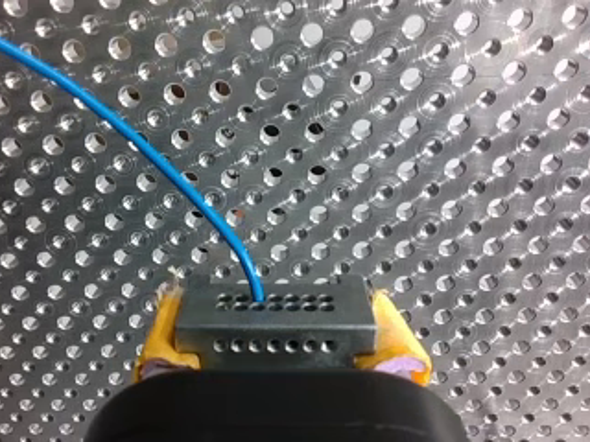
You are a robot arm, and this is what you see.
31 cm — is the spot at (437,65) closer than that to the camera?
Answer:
Yes
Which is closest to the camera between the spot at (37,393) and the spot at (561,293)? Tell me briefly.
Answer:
Looks like the spot at (561,293).
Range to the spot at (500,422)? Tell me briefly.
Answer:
The camera is 32 cm from the spot at (500,422).
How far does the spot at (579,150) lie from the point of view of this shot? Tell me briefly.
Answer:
The camera is 24 cm from the spot at (579,150).
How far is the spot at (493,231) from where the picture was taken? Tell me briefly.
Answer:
The spot at (493,231) sits about 26 cm away.
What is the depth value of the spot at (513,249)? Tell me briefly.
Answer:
Roughly 27 cm.
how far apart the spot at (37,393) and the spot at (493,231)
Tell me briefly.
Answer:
Roughly 27 cm.
